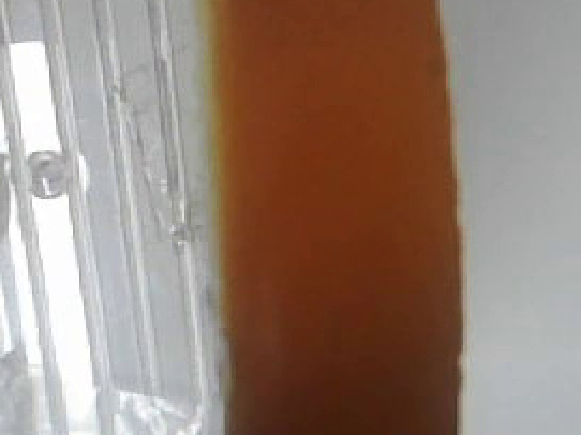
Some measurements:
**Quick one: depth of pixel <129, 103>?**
around 0.230 m

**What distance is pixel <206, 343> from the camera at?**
around 0.243 m

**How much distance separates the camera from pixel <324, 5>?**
around 0.082 m

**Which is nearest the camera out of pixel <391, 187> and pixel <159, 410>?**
pixel <391, 187>

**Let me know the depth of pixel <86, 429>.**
around 0.249 m

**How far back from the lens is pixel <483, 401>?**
around 0.246 m

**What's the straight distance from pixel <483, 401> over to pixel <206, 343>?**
around 0.065 m

